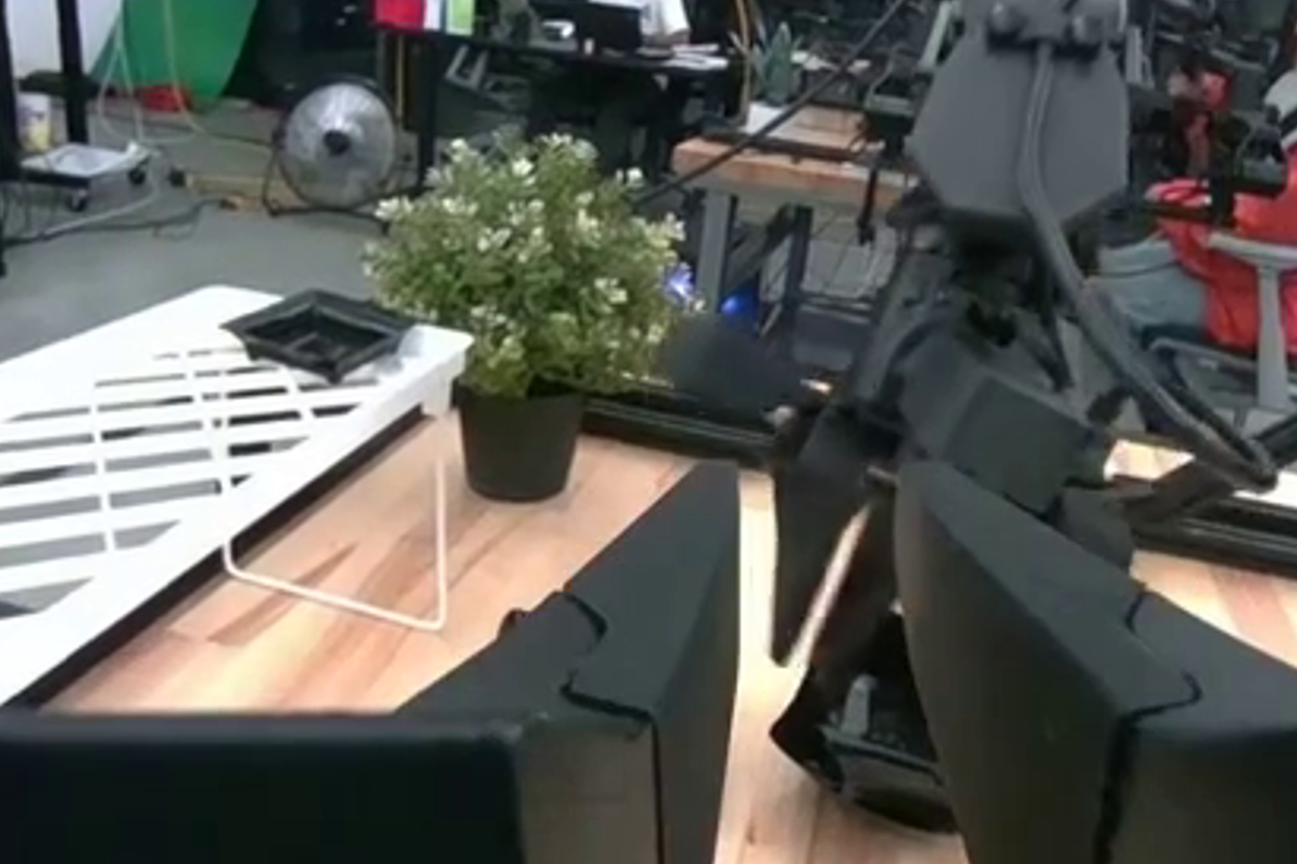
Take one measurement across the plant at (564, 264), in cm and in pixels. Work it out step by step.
True span ≈ 16.8 cm
Edge pixels: (372, 272), (675, 260)
Span in pixels = √((675 − 372)² + (272 − 260)²) = 303 px
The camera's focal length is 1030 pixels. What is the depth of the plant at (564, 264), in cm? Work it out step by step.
Distance = focal length × true span ÷ span in pixels = 1030 × 16.8 ÷ 303 = 57.1 cm
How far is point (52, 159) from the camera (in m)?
3.332
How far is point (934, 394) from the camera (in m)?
0.335
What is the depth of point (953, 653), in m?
0.087
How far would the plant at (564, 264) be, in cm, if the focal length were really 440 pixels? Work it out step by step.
Distance = focal length × true span ÷ span in pixels = 440 × 16.8 ÷ 303 = 24.4 cm
